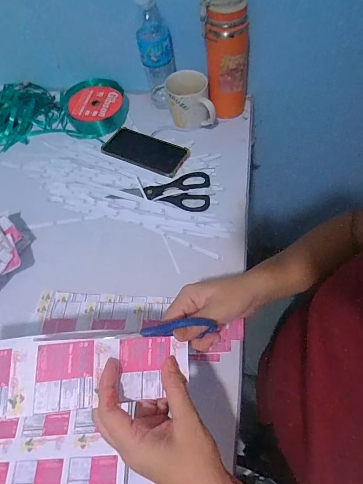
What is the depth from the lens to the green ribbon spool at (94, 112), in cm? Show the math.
Edges: (60, 103), (128, 103)
Actual size across the line of sight ≈ 14.8 cm
Apparent size = 128 - 60 = 68 px
Focal length ≈ 310 px
Distance from the camera = focal length * actual size / apparent size = 310 * 14.8 / 68 = 67.5 cm
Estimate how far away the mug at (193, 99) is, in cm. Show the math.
Edges: (183, 70), (196, 128)
Actual size across the line of sight ≈ 12.2 cm
Apparent size = sqrt((196 - 183)^2 + (128 - 70)^2) = 59 px
Distance from the camera = focal length * actual size / apparent size = 310 * 12.2 / 59 = 64.1 cm
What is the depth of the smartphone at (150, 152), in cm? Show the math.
Edges: (109, 139), (182, 165)
Actual size across the line of sight ≈ 15.6 cm
Apparent size = sqrt((182 - 109)^2 + (165 - 139)^2) = 77 px
Distance from the camera = focal length * actual size / apparent size = 310 * 15.6 / 77 = 62.8 cm
